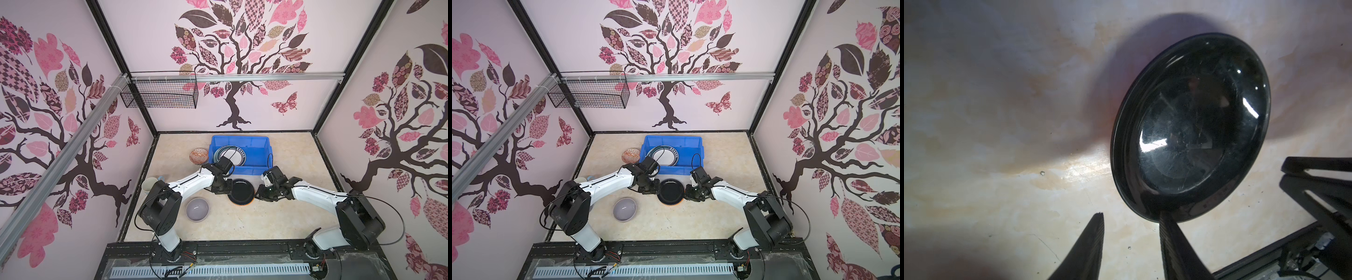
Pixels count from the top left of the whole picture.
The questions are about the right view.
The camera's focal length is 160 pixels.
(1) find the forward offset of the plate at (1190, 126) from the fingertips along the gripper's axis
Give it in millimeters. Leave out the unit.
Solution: 58
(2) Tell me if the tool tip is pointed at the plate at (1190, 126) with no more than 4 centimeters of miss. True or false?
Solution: false
